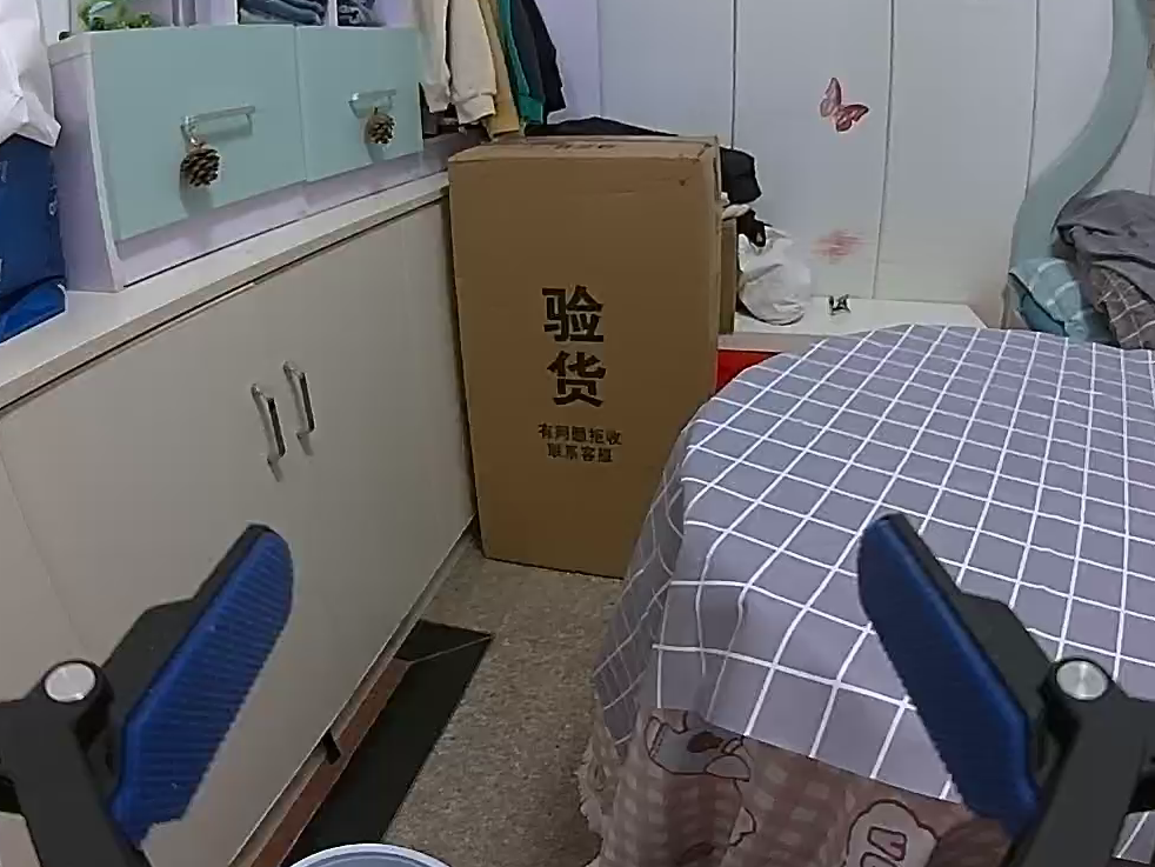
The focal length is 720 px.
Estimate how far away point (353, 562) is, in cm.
100.7
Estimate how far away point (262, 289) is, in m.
0.790
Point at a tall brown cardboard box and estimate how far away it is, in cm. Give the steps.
Pixel: (588, 260)
Endpoints: (463, 359), (715, 355)
Size in the image = sqrt((715 - 463)^2 + (359 - 355)^2) = 252 px
Real size ≈ 44.7 cm
Distance from the camera = focal length * real size / size in the image = 720 * 44.7 / 252 = 127.7 cm
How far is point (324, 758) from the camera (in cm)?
89.7
